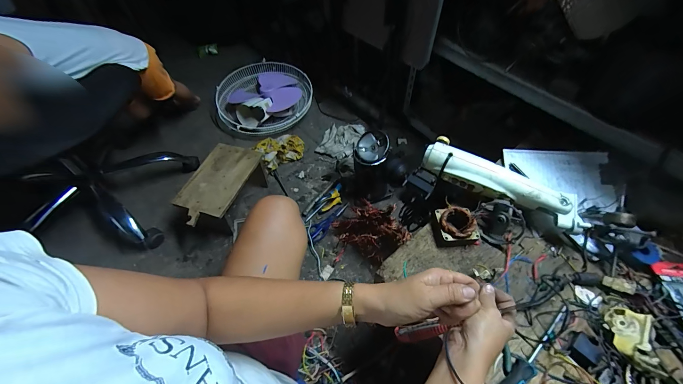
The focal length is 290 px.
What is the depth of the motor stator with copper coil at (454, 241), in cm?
60.4
